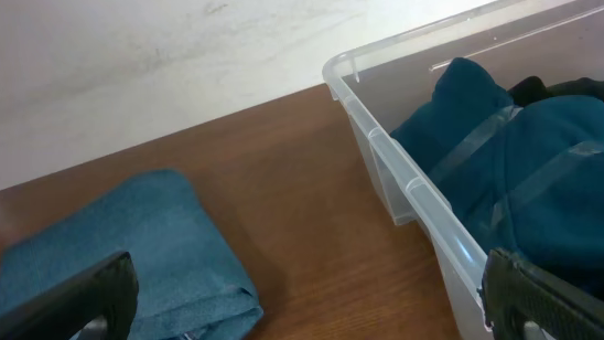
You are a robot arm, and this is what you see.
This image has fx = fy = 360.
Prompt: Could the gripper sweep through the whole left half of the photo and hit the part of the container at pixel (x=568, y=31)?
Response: No

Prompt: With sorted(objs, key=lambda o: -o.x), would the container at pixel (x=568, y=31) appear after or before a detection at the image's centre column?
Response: Before

